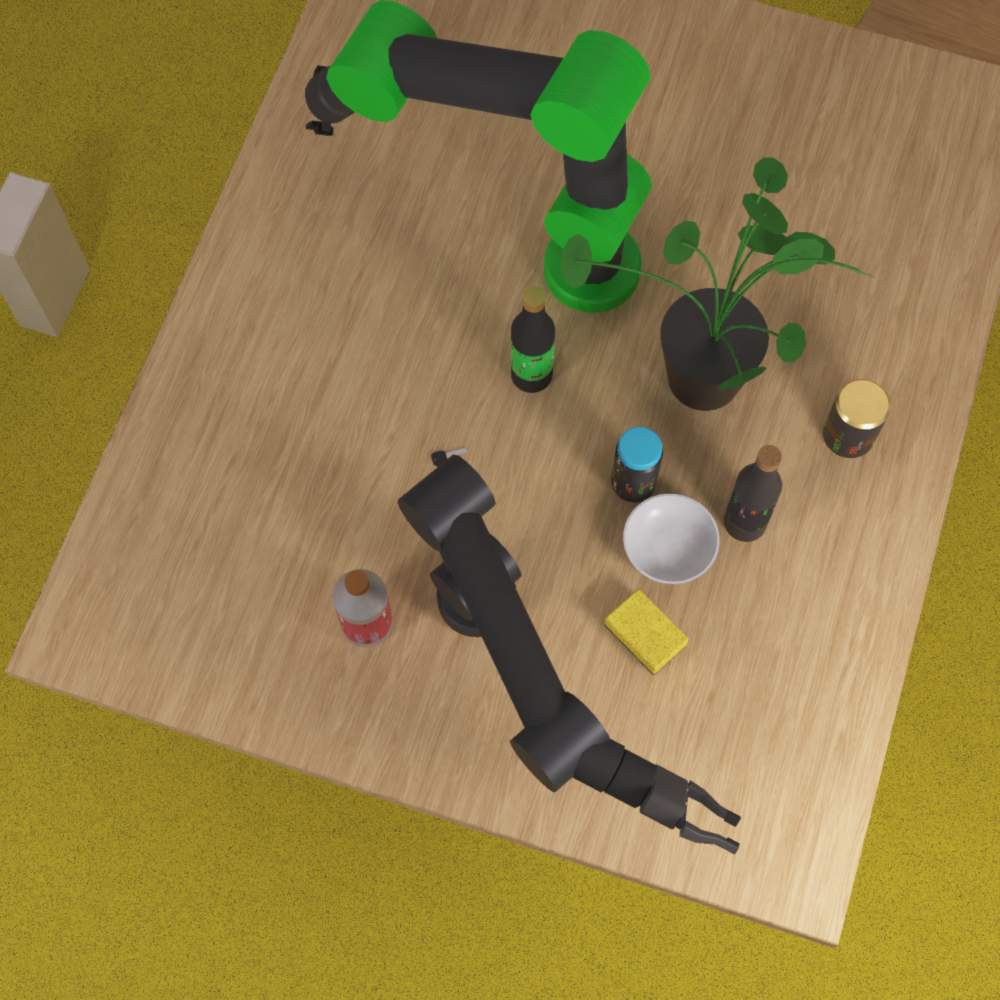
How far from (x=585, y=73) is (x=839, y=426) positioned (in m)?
0.603

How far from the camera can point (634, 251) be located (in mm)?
2435

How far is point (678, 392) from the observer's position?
7.710 feet

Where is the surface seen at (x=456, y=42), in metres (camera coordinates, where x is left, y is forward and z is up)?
(0.056, 2.162, 0.589)

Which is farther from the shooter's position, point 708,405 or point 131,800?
point 131,800

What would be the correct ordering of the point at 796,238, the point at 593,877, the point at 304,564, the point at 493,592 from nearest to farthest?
1. the point at 493,592
2. the point at 796,238
3. the point at 304,564
4. the point at 593,877

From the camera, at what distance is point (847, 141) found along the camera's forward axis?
254.4cm

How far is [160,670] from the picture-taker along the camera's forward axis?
224.3cm

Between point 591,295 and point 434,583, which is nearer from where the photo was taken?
point 434,583

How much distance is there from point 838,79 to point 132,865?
1.777m

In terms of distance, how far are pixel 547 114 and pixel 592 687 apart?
74.5cm

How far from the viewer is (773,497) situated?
7.133 feet

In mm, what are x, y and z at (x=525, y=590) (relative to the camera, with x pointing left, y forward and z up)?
(-35, 2282, -123)

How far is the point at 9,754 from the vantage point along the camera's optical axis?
119.12 inches

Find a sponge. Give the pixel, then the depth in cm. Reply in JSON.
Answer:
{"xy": [646, 631], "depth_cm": 222.7}

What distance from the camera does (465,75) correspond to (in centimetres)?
212.7

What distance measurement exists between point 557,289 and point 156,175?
4.497 ft

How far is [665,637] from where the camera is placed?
2.223 meters

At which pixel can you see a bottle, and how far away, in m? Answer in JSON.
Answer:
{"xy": [754, 496], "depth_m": 2.168}
